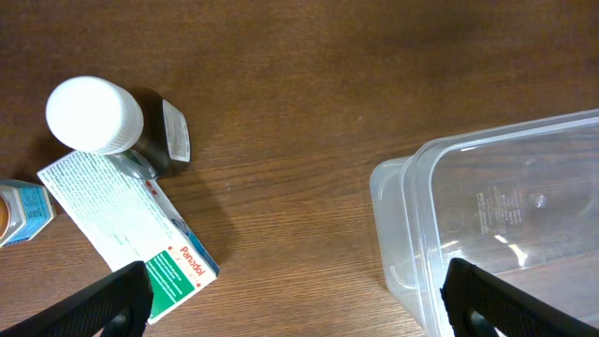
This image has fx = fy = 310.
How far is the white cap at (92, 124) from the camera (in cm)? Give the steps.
Actual size ~ 2.9 cm
Endpoints: (86, 151), (103, 80)
Apparent size = sqrt((103 - 86)**2 + (151 - 80)**2) = 73 px
Distance = focal length * actual size / apparent size = 310 * 2.9 / 73 = 12.3 cm
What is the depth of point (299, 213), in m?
0.24
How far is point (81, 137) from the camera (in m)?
0.12
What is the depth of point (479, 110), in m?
0.26
